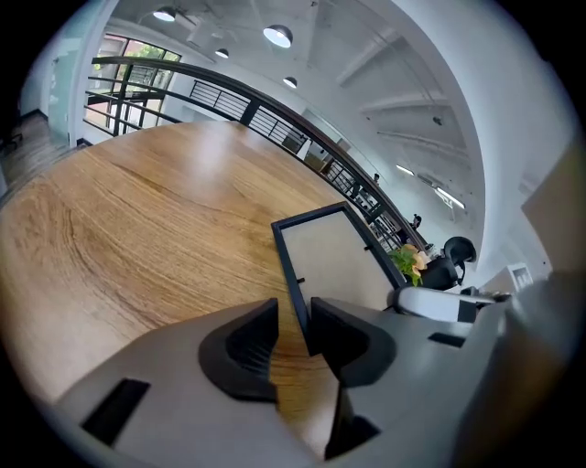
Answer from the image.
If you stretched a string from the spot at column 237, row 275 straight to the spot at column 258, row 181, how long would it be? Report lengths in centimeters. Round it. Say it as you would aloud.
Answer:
twenty-three centimetres
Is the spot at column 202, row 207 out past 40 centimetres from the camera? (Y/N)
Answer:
N
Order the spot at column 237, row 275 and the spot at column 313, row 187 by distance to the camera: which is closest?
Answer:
the spot at column 237, row 275
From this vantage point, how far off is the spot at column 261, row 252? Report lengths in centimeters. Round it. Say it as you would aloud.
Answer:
eighteen centimetres
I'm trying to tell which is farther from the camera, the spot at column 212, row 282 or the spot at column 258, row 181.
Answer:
the spot at column 258, row 181
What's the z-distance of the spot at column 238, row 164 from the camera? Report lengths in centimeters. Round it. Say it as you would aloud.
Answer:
thirty centimetres
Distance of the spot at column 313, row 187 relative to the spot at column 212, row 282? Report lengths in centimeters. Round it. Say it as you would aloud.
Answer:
fifty-one centimetres
